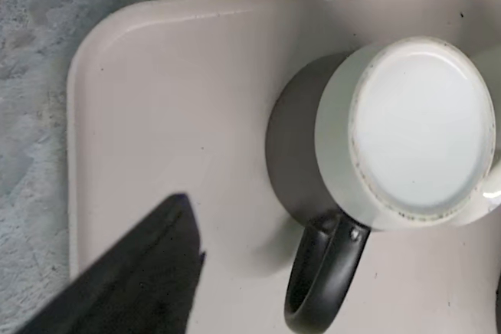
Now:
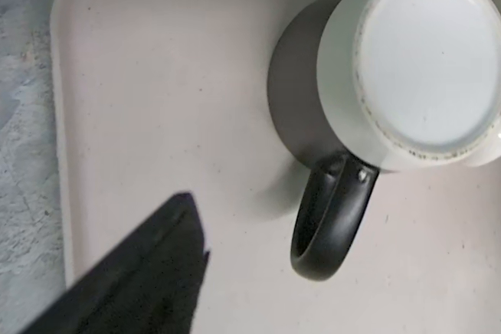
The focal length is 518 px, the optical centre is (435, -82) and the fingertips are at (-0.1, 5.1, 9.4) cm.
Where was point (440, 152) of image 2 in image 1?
[427, 214]
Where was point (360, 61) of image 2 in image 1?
[355, 128]
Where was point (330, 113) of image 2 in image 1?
[326, 175]
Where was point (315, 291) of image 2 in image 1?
out of view
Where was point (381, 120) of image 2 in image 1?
[373, 183]
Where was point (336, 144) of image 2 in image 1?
[330, 203]
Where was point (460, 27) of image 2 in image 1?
[447, 94]
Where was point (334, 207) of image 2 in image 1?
[327, 264]
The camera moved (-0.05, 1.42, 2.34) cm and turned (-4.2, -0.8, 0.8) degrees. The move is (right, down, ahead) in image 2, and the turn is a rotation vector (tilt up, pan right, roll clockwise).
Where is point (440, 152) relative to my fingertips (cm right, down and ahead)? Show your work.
Match in image 1: (427, 214)
Lens distortion: small, but non-square pixels can throw off triangulation
Estimated depth ≈ 18.3 cm
Right of the camera ≈ 0.2 cm
Down from the camera ≈ 7.7 cm
From the fingertips = (right, down, depth) - fingertips = (0.2, 7.7, 18.3) - (-0.1, 5.1, 9.4) = (0.3, 2.6, 8.9) cm
Between the fingers? no
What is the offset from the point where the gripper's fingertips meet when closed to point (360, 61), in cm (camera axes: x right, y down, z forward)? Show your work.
Match in image 1: (355, 128)
Lens distortion: small, but non-square pixels can throw off triangulation
Estimated depth ≈ 17.9 cm
Right of the camera ≈ -2.6 cm
Down from the camera ≈ 4.6 cm
From the fingertips = (right, down, depth) - fingertips = (-2.6, 4.6, 17.9) - (-0.1, 5.1, 9.4) = (-2.5, -0.5, 8.5) cm
Between the fingers? no
